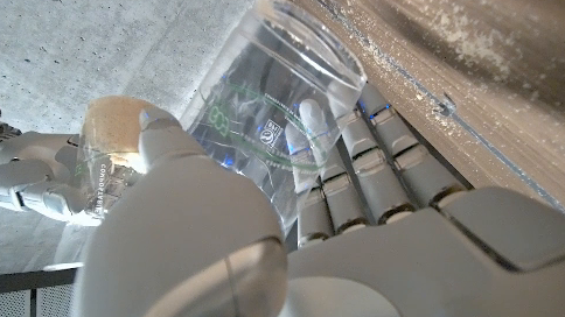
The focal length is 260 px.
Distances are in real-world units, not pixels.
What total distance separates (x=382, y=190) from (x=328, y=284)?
0.152 feet

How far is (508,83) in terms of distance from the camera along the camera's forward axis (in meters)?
0.112

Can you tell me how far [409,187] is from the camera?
9.2cm

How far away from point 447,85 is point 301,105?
0.444 ft

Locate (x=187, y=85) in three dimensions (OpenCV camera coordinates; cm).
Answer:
(-35.2, -25.2, 102.5)

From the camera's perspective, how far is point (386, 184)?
94 millimetres

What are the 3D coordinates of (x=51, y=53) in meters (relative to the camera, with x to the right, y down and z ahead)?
(-0.619, -0.263, 0.778)

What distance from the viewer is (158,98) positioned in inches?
39.84

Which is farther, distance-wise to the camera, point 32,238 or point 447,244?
point 32,238

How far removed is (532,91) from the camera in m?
0.101

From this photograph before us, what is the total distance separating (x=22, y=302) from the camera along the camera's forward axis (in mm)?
1212

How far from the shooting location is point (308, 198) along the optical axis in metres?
0.113

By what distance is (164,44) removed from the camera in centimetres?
89.2

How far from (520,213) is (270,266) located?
0.058 m

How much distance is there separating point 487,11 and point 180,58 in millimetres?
993

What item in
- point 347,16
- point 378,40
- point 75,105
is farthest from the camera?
point 75,105

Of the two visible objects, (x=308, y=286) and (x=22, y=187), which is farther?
(x=22, y=187)

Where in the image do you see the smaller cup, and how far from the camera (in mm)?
[279,120], 111 mm
